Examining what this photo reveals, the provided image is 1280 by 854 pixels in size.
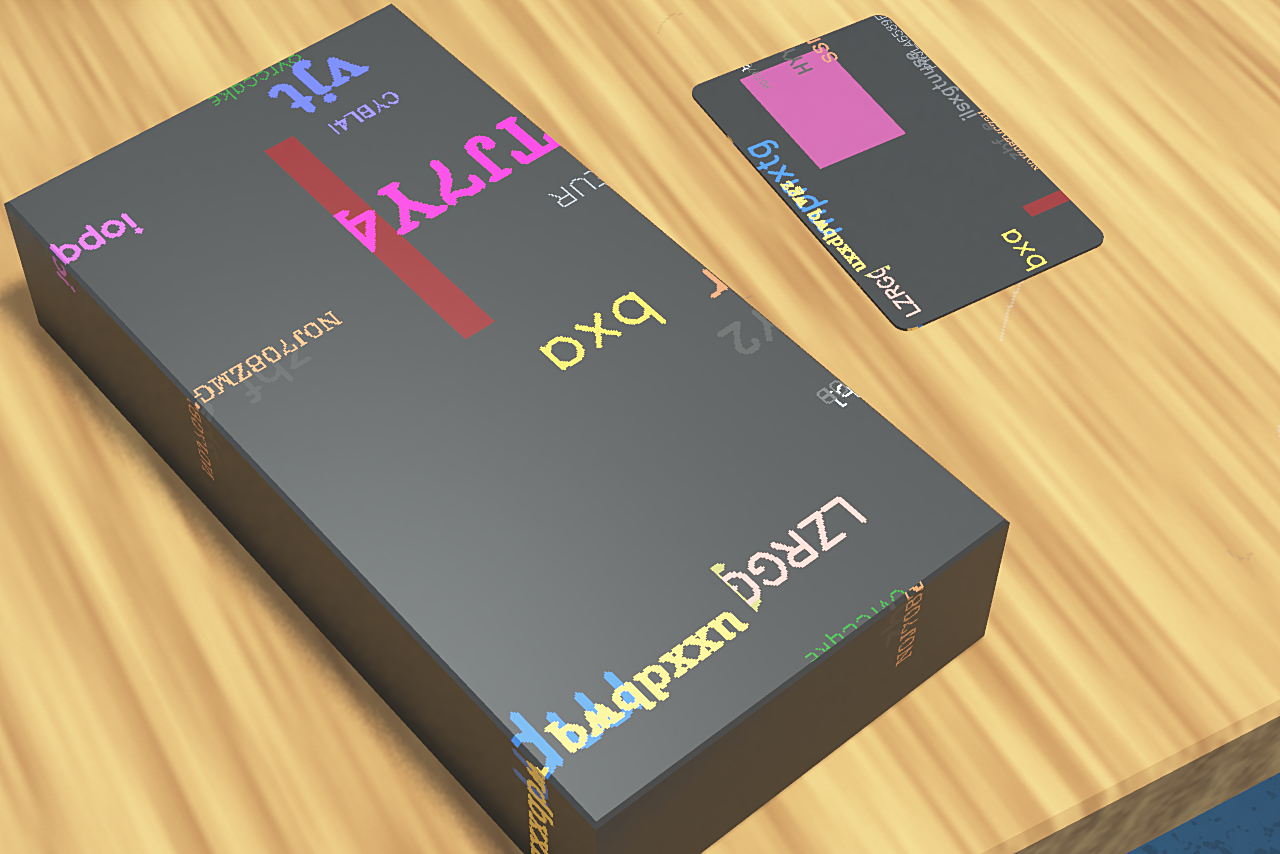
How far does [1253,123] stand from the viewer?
0.505m

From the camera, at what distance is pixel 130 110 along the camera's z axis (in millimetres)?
504

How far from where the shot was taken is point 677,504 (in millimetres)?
388

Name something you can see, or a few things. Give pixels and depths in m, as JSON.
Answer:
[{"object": "box", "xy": [509, 443], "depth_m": 0.397}]

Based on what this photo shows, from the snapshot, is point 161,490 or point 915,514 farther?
point 161,490

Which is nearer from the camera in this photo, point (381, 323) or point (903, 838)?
point (903, 838)

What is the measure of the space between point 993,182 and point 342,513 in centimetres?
17.9

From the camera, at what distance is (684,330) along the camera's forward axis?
414 millimetres

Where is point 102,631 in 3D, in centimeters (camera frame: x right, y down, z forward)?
(-9.9, 3.8, 41.4)

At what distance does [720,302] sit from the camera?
41.9cm

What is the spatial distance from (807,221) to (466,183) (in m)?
0.083

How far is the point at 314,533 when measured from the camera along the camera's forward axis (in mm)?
385

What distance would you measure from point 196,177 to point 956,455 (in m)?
0.159

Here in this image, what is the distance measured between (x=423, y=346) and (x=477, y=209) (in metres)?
0.036

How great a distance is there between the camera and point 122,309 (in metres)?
0.416

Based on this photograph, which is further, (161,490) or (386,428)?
(161,490)

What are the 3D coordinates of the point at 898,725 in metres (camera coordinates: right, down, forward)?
(0.046, 0.054, 0.403)

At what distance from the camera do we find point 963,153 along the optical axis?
0.496m
